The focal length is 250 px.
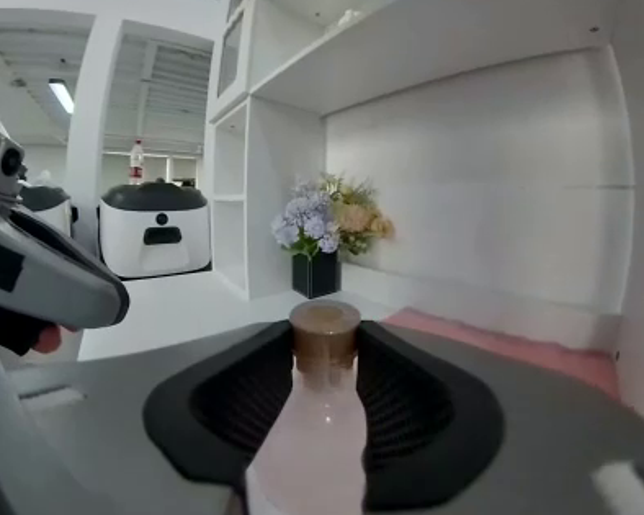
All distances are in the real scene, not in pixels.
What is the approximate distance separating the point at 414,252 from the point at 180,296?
0.577 meters

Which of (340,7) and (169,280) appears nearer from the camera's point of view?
(340,7)

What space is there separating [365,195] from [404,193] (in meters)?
0.104

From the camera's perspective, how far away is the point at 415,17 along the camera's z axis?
22.0 centimetres

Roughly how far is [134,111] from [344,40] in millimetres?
4208

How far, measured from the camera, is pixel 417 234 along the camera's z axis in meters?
0.502

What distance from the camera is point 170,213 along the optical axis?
3.245ft

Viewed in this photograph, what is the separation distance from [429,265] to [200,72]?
3010mm

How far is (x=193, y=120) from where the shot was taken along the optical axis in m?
3.403

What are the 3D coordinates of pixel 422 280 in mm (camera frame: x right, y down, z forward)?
(206, 52, 494)

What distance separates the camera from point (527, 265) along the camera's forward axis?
35.1 cm

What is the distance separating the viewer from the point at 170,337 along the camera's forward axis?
422 mm

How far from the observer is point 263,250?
23.74 inches

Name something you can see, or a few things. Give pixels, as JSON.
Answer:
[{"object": "small container", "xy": [306, 455]}]

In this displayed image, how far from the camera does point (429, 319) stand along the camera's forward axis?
0.458 metres

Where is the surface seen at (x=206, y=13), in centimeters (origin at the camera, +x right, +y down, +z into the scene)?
(-98.3, -190.1, 129.1)

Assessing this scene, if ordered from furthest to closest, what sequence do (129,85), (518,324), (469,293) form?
(129,85) → (469,293) → (518,324)

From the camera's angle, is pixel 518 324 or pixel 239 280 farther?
pixel 239 280
